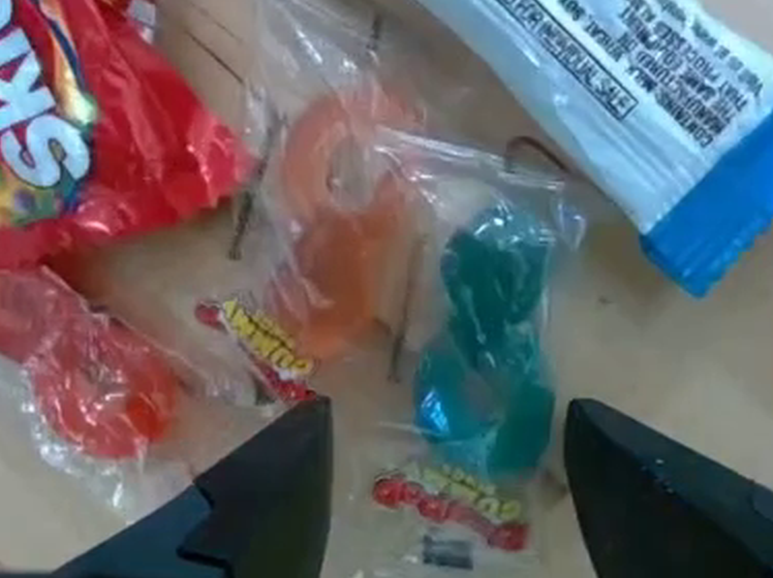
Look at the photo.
to point at the red candy packet near (69,151) how must the gripper move in left right and up down
A: 64 millimetres right, 43 millimetres up
B: 64 millimetres left, 43 millimetres up
C: 64 millimetres right, 43 millimetres down
D: 64 millimetres left, 43 millimetres down
B
How far in the gripper's pointing direction does the red candy packet near (69,151) lie beyond the fingertips? No need to be exact.
14 millimetres
